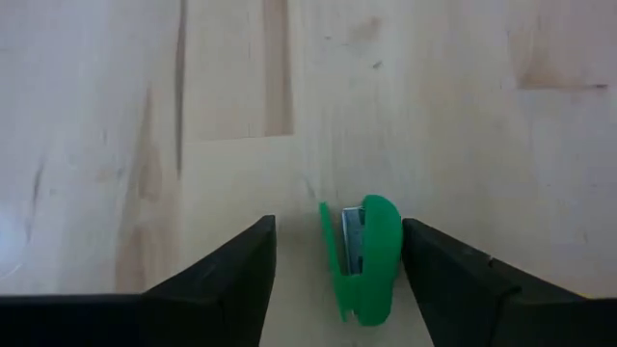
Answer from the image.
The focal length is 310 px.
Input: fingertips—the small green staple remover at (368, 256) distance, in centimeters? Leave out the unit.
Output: 1.7
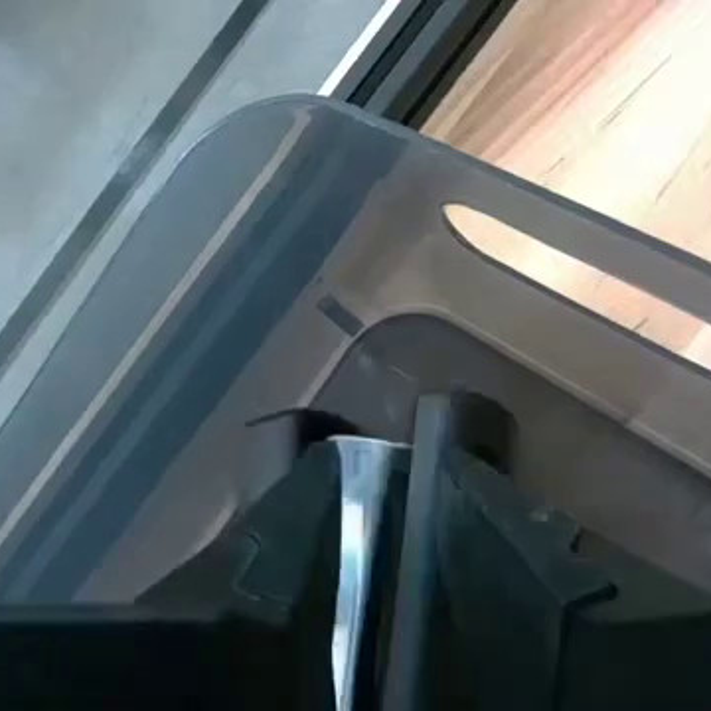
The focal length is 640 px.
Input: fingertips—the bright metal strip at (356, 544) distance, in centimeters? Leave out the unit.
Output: 2.0
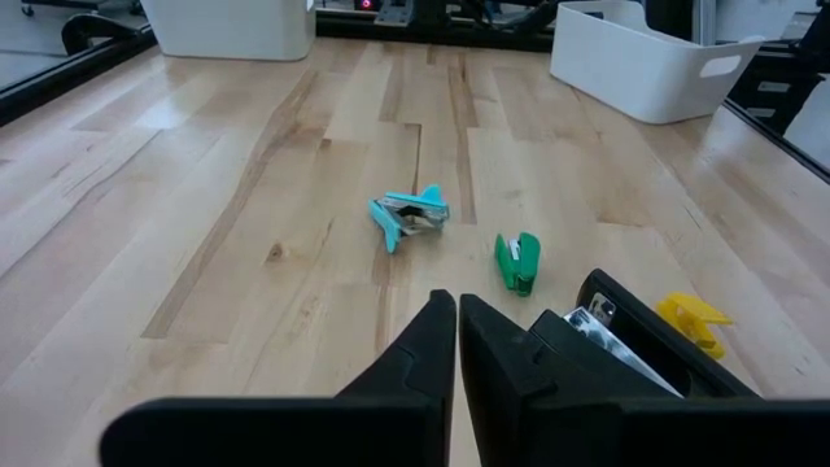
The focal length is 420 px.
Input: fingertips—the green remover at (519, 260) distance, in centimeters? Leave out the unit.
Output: 12.1
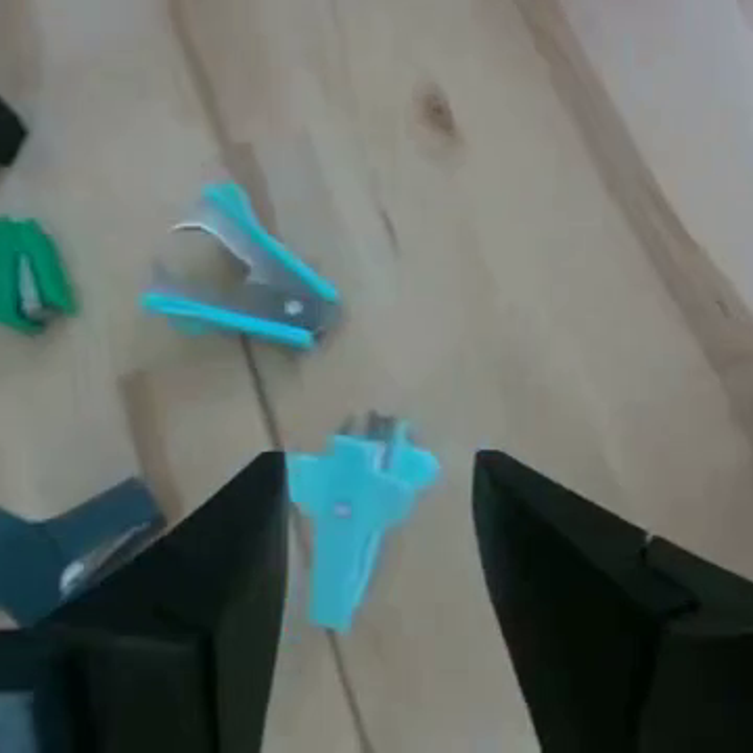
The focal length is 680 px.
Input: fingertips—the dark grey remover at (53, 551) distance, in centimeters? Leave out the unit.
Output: 10.9
